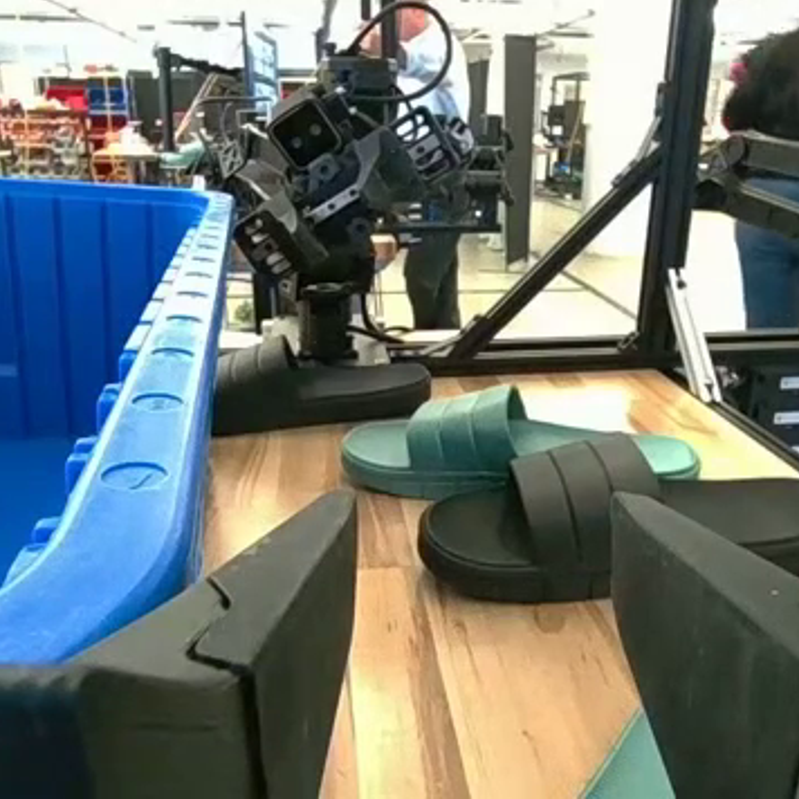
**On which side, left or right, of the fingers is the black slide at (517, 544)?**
Right.

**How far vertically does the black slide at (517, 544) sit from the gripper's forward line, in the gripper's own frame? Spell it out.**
Down: one hundred sixty-three millimetres.

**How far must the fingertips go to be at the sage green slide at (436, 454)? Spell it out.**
Three hundred ninety-three millimetres.

